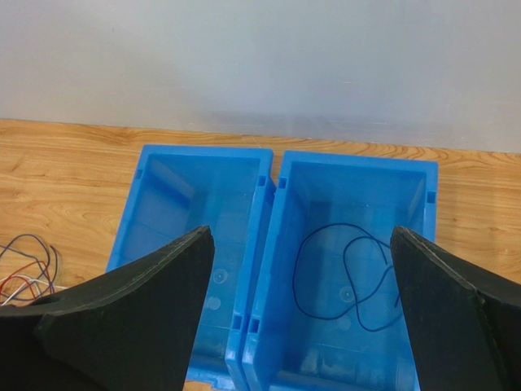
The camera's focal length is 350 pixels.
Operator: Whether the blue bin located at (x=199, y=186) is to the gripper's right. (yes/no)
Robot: no
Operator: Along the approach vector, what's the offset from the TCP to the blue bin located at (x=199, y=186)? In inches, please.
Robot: 8.7in
